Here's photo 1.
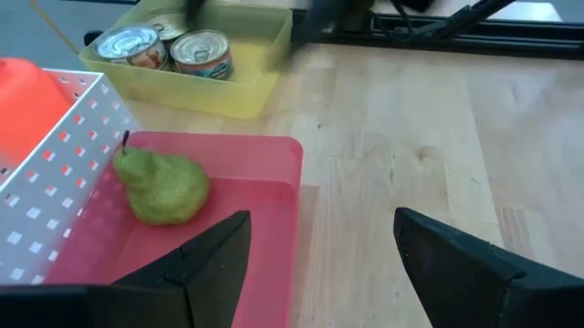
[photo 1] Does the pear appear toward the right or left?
left
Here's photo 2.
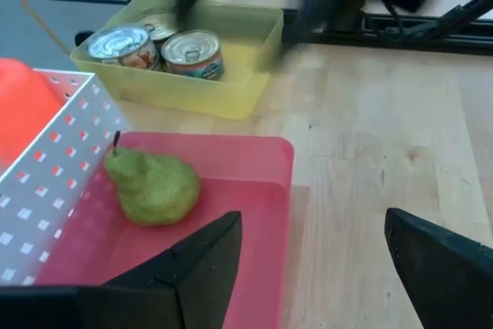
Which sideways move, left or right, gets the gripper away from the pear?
right
